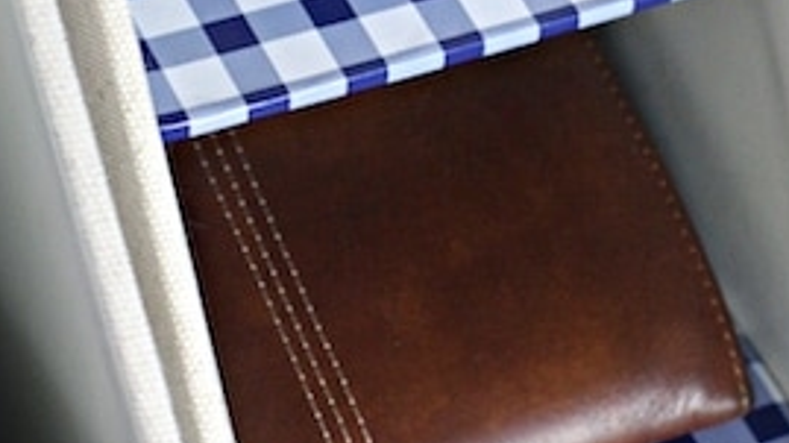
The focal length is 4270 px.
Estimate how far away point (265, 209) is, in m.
0.671
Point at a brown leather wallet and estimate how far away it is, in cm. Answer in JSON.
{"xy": [447, 294], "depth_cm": 66.2}
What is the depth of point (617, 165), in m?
0.682
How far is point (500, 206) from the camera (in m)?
0.673
